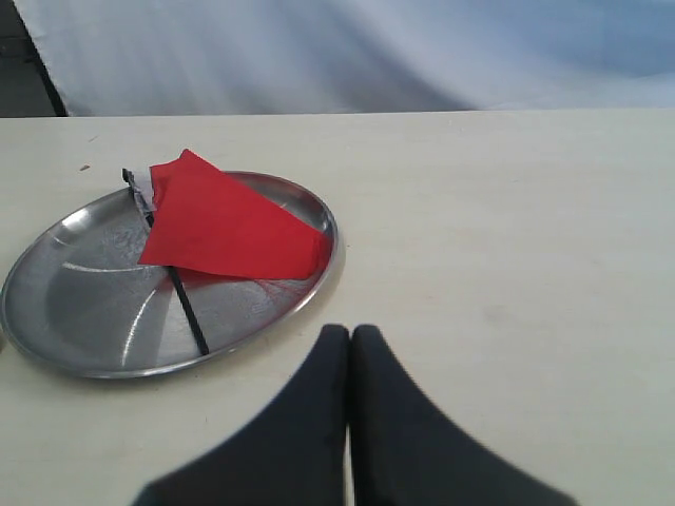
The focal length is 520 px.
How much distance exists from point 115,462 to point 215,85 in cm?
63.6

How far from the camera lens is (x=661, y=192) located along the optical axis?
0.458 meters

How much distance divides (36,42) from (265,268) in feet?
2.117

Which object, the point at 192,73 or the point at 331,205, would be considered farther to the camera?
the point at 192,73

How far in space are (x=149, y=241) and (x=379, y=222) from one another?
0.188m

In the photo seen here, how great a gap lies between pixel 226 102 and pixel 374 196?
0.434m

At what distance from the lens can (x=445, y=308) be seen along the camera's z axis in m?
0.362

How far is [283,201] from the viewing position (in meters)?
0.470

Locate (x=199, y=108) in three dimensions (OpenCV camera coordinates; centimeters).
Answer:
(-21.8, -19.8, 83.4)

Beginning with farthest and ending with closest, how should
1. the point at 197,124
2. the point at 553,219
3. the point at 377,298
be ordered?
the point at 197,124 > the point at 553,219 > the point at 377,298

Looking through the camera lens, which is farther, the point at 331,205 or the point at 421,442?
the point at 331,205

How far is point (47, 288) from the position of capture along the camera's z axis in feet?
1.314

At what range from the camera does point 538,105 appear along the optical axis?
2.613 feet

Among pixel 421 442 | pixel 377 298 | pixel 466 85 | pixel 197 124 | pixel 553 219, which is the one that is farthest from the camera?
pixel 466 85

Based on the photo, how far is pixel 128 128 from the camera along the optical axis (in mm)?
664

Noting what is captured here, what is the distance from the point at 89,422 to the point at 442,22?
2.175ft

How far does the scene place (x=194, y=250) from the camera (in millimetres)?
389

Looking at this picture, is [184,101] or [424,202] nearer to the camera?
[424,202]

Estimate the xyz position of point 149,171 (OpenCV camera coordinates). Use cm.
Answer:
(-16.6, -5.4, 46.4)

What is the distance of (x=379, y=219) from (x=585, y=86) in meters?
0.500

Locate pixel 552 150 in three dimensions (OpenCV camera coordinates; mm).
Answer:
(221, -84, 536)

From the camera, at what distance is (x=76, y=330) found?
36.3 centimetres

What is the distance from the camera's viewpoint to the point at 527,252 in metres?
0.405
